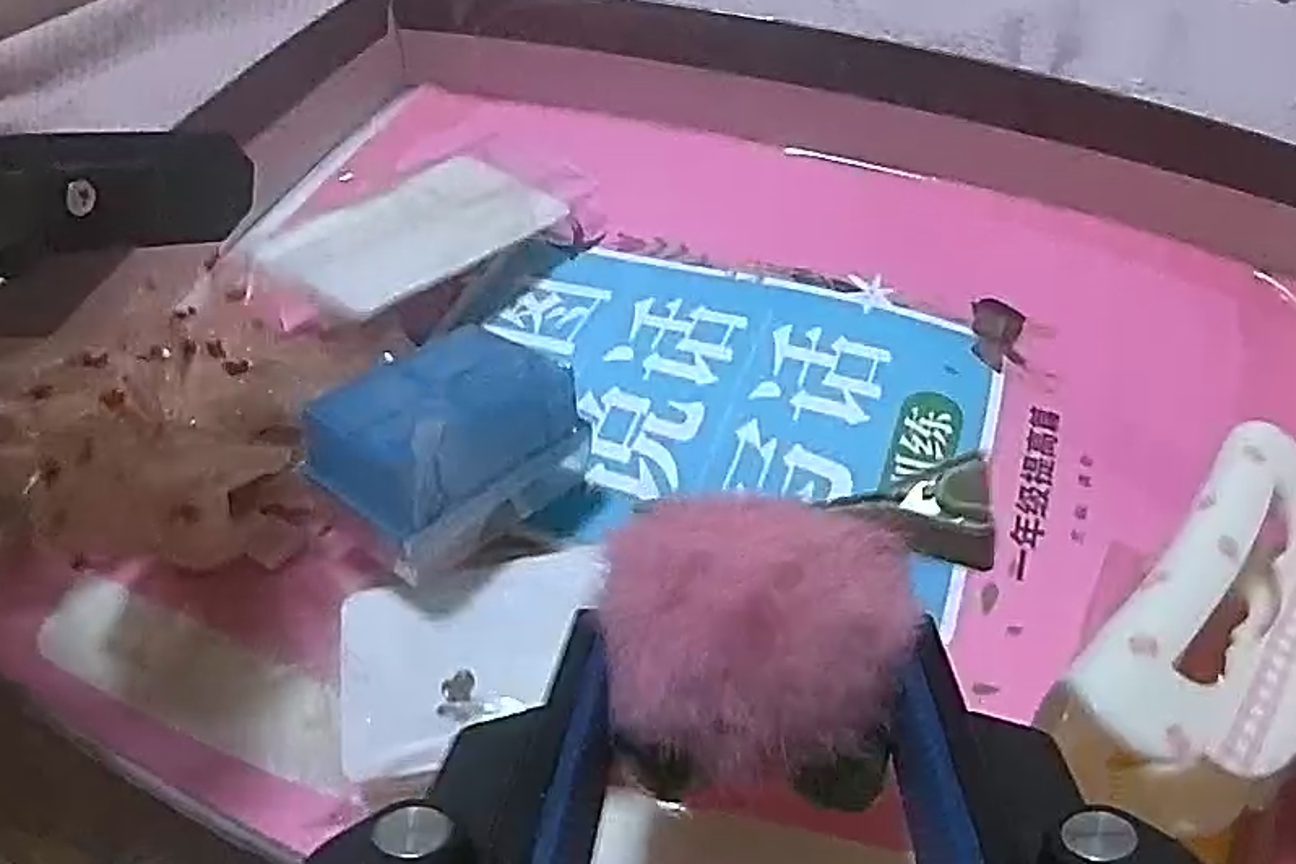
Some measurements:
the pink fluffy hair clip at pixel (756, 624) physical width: 3.2 centimetres
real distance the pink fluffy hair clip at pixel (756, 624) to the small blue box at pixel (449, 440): 8.0 centimetres
